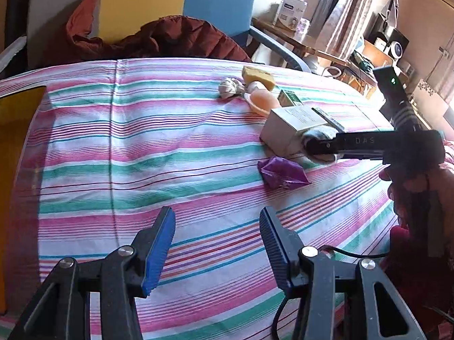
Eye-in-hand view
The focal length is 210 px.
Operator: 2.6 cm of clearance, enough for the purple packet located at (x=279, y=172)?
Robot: No.
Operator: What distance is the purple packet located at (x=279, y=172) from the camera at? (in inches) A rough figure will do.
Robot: 10 in.
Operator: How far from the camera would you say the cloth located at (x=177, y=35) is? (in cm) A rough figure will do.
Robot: 55 cm.
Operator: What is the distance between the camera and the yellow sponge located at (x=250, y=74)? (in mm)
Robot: 390 mm.
